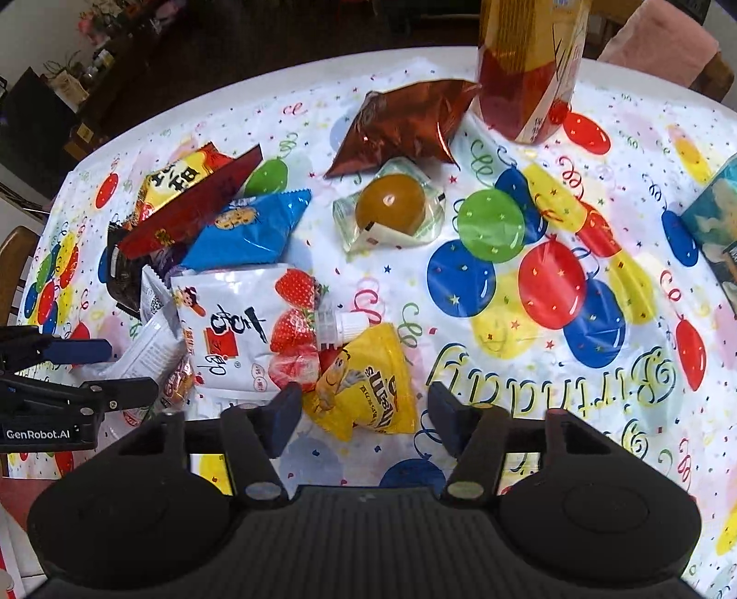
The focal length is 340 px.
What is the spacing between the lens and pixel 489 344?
7.14 inches

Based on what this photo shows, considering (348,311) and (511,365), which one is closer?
(511,365)

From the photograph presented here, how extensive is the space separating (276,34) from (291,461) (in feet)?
7.55

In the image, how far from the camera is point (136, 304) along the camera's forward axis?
0.744 ft

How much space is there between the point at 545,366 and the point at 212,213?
9.04 inches

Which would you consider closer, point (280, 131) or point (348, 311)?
point (348, 311)

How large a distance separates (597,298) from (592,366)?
4.0 centimetres

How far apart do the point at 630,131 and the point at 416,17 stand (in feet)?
5.33

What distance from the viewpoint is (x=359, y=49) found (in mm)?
1344

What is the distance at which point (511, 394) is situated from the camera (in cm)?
17.0

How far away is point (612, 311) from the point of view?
16.7cm

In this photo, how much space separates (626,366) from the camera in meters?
0.16

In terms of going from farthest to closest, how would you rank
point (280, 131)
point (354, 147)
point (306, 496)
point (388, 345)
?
point (280, 131), point (354, 147), point (388, 345), point (306, 496)

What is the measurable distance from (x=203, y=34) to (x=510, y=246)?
305.1 centimetres

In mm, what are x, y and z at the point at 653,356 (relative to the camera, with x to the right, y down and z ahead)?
(172, 29, 150)

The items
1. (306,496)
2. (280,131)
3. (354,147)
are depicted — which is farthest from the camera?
(280,131)

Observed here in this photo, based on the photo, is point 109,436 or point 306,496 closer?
point 306,496

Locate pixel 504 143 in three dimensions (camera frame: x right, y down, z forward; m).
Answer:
(0.100, -0.117, 0.213)

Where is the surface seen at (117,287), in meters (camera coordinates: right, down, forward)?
(-0.189, -0.015, 0.214)

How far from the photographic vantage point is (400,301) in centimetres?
19.9

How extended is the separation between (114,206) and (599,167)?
1.497 feet

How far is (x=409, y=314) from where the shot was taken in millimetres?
196

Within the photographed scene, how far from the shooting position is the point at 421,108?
17.9 cm
